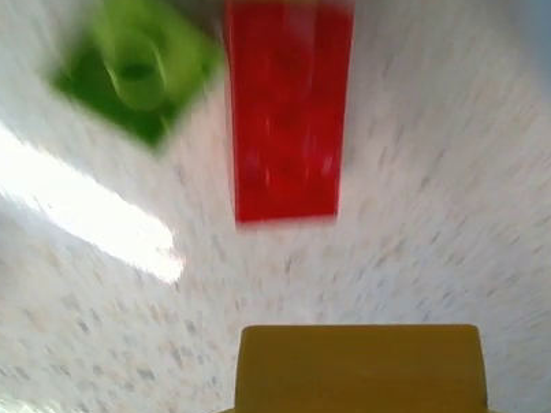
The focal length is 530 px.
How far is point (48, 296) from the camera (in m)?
0.18
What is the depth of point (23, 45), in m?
0.14
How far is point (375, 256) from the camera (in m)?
0.21
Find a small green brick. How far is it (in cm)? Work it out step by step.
Position in the image: (141, 63)
Opposite edges: (108, 120), (175, 12)
Apparent size = sqrt((175 - 108)**2 + (120 - 12)**2) = 127 px
Real size ~ 3.2 cm
Depth = focal length * real size / apparent size = 530 * 3.2 / 127 = 13.4 cm
